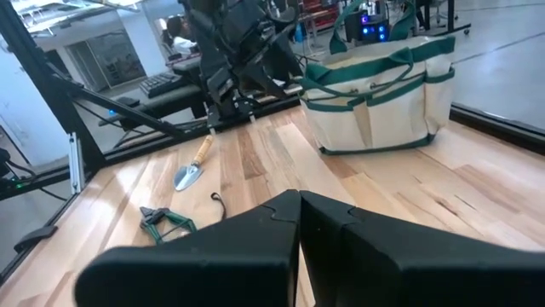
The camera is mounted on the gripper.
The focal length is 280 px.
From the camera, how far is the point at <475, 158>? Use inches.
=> around 14 inches
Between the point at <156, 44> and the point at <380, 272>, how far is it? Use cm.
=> around 500 centimetres
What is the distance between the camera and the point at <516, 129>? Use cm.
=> around 36 centimetres
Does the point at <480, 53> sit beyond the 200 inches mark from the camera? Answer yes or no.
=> no
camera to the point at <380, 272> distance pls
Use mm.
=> around 47 millimetres
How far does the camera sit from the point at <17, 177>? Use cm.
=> around 71 centimetres
